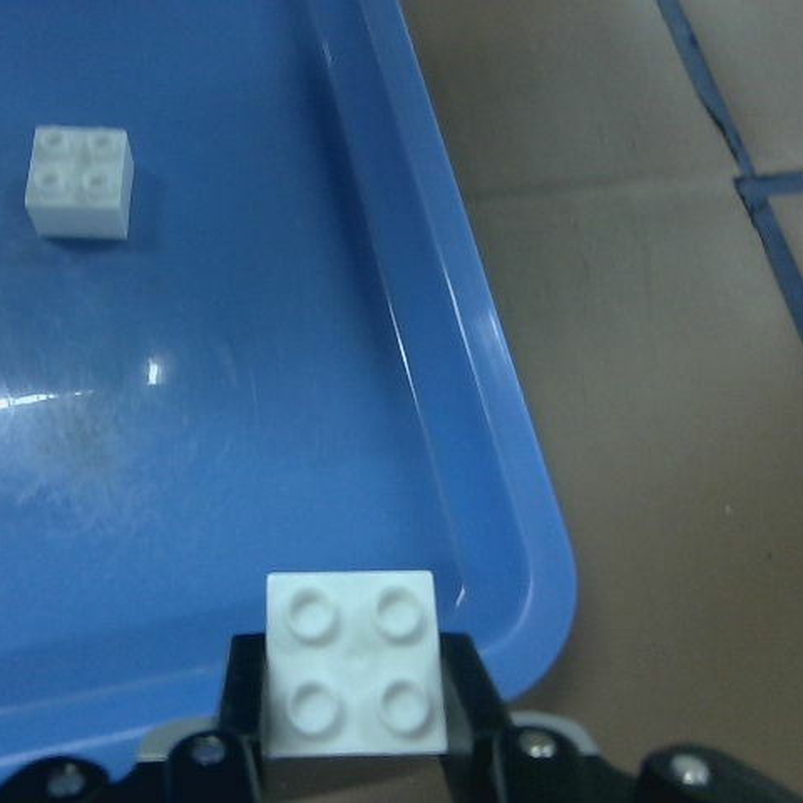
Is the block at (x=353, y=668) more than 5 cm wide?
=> no
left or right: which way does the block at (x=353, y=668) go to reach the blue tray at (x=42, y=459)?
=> left
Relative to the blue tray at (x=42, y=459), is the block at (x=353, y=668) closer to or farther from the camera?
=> closer
